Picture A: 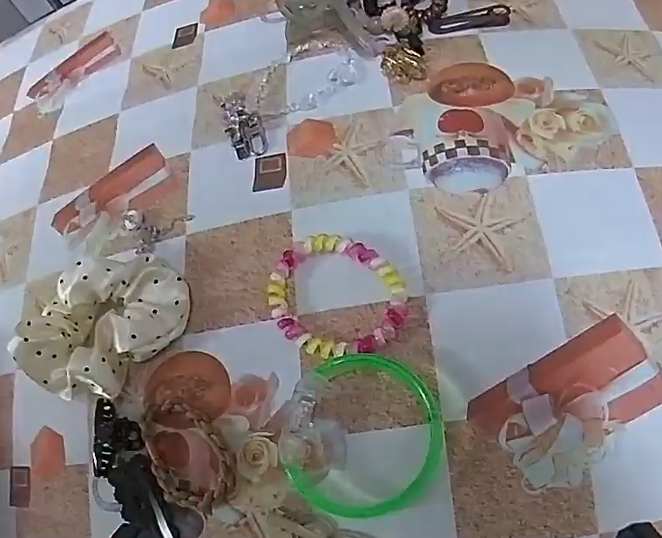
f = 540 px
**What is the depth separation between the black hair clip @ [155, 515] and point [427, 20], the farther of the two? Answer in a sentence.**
With the black hair clip @ [155, 515] set to zero depth, point [427, 20] sits at 0.103 m.

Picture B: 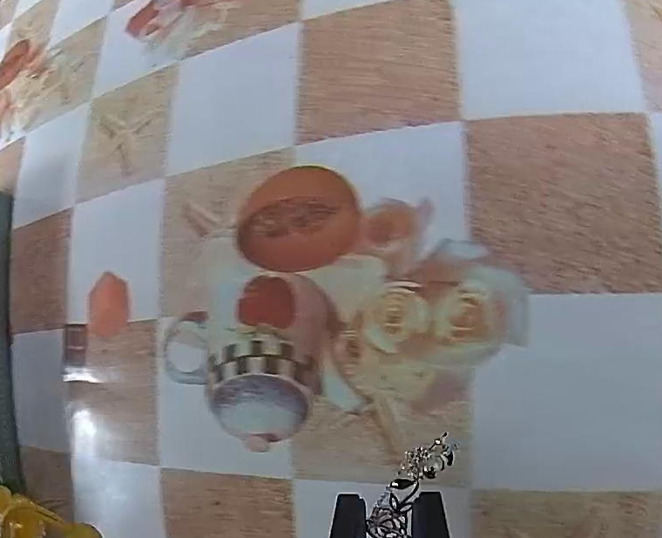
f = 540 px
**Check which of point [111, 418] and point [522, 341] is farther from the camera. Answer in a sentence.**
Comparing point [522, 341] and point [111, 418], the more distant object is point [111, 418].

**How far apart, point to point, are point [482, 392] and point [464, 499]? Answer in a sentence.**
Going straight from point [482, 392] to point [464, 499] covers 0.037 m.

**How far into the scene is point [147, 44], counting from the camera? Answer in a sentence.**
The z-distance from the camera to point [147, 44] is 0.266 m.

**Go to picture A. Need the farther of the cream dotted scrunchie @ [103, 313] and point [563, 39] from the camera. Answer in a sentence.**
In terms of distance to the camera, between the cream dotted scrunchie @ [103, 313] and point [563, 39] the larger belongs to point [563, 39].

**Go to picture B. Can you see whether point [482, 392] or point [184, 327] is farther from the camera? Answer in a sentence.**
When point [482, 392] and point [184, 327] are compared by camera distance, the farther is point [184, 327].

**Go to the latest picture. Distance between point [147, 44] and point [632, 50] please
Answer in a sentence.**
From point [147, 44] to point [632, 50] it is 0.234 m.

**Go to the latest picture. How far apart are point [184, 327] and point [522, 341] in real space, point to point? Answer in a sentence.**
The distance of point [184, 327] from point [522, 341] is about 0.136 m.

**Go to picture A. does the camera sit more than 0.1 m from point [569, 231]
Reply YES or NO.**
YES

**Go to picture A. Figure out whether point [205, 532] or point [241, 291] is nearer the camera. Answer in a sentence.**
Point [241, 291] and point [205, 532] differ in depth, and the closer of them is point [205, 532].

